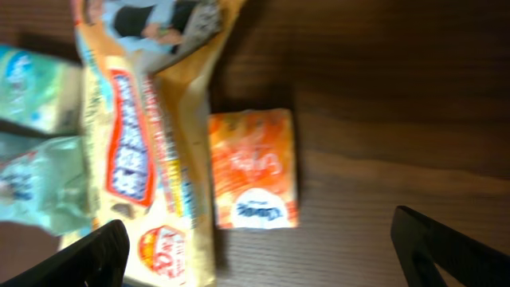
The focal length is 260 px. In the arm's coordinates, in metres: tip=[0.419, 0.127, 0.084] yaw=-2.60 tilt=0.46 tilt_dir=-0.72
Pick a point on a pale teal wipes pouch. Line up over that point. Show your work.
Pale teal wipes pouch: pixel (43, 178)
Spot straight below the gripper: (268, 201)
Error right in the image ≈ -0.146 m
Error up in the image ≈ 0.012 m
Image right, in the arm's axes = (cos(yaw), sin(yaw)) = (cos(-2.60), sin(-2.60)) = (-0.857, -0.516)
Image up, in the arm's axes = (-sin(yaw), cos(yaw)) = (0.516, -0.857)
Move = error right · image right + error up · image up = -0.146 · (-0.857, -0.516) + 0.012 · (0.516, -0.857) = (0.131, 0.065) m
Goal = tip + move = (0.419, 0.127) + (0.131, 0.065) = (0.550, 0.192) m
Length of the move = √(0.131² + 0.065²) = 0.146 m
Lined up before moving (within 0.02 m)? 0.146 ≥ 0.02, so no
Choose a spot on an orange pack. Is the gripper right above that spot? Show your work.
Orange pack: pixel (250, 134)
Spot straight below the gripper: (268, 201)
Error right in the image ≈ -0.010 m
Error up in the image ≈ 0.041 m
Image right, in the arm's axes = (cos(yaw), sin(yaw)) = (cos(-2.60), sin(-2.60)) = (-0.857, -0.516)
Image up, in the arm's axes = (-sin(yaw), cos(yaw)) = (0.516, -0.857)
Move = error right · image right + error up · image up = -0.010 · (-0.857, -0.516) + 0.041 · (0.516, -0.857) = (0.030, -0.030) m
Goal = tip + move = (0.419, 0.127) + (0.030, -0.030) = (0.449, 0.097) m
Length of the move = √(0.030² + (-0.030)²) = 0.042 m
Lined up (within 0.02 m)? 0.042 ≥ 0.02, so no
